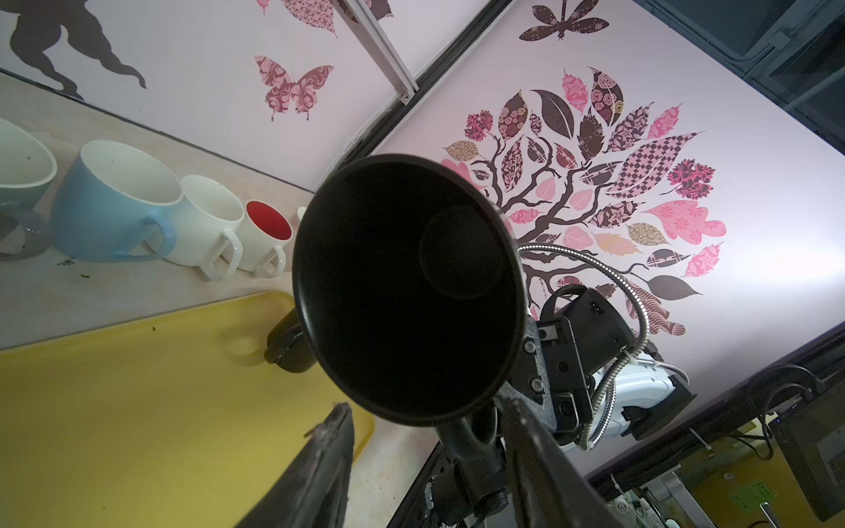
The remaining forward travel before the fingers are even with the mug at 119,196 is 21.0 cm.
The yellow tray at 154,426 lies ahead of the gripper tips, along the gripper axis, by 11.3 cm.
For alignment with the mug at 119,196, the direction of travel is left.
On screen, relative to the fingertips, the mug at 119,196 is higher.
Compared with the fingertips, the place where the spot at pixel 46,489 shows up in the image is lower.
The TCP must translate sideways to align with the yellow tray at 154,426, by 25.0 cm left.
